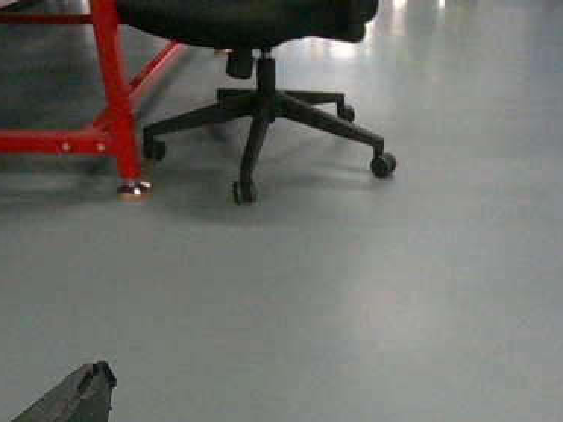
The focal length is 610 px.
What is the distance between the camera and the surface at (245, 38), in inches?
Its depth is about 48.1 in.
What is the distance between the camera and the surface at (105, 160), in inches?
Its depth is about 65.5 in.
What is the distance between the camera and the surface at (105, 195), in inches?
Its depth is about 58.1 in.
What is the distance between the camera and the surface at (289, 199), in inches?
Its depth is about 56.9 in.
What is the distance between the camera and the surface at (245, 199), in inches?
Its depth is about 55.8 in.
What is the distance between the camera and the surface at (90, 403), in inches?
Its depth is about 3.7 in.
